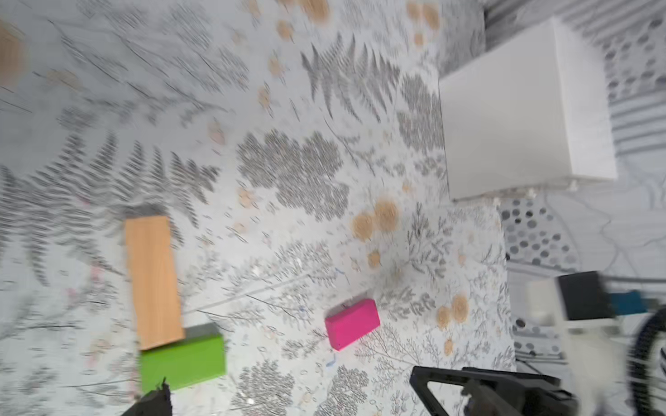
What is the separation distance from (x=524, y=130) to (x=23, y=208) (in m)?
0.495

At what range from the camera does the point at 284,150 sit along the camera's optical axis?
0.304 m

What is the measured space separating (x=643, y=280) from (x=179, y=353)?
629 millimetres

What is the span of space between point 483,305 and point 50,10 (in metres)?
0.574

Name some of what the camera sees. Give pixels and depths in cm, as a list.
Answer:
- green block (182,362): 21.5 cm
- tan block (154,281): 21.1 cm

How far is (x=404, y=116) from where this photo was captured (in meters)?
0.419

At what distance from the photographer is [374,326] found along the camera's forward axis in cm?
33.2

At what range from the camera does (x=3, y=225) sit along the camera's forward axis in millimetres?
179

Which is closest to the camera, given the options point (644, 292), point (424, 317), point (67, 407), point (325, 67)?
point (67, 407)

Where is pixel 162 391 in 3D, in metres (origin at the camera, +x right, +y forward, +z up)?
(-0.052, 0.087, -0.052)

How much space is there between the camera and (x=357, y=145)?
14.24 inches

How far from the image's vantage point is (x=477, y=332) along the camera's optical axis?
0.464 meters

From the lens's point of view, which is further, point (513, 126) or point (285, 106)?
point (513, 126)

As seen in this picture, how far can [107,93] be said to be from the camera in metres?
0.221

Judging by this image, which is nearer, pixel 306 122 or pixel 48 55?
pixel 48 55

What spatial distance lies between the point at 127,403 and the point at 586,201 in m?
0.668

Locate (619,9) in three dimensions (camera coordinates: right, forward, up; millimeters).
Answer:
(430, 513, 279)

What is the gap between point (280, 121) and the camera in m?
0.304
